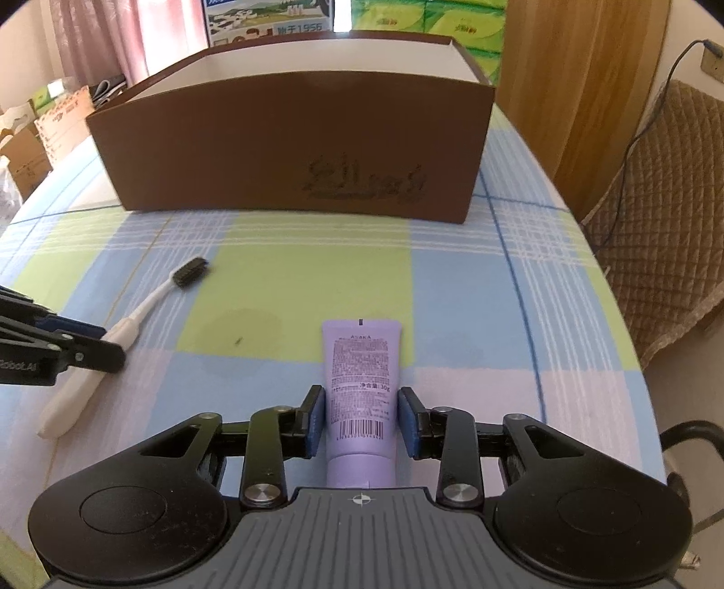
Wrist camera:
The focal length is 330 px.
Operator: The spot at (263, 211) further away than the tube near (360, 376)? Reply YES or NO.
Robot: YES
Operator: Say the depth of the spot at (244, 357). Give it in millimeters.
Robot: 190 mm
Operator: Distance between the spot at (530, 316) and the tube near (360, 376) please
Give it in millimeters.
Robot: 130 mm
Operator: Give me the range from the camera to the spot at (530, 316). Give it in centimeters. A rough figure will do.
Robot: 20 cm
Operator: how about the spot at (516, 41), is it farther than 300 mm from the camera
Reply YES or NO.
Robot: YES
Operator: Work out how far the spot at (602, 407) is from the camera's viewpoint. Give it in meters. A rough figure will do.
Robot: 0.16 m
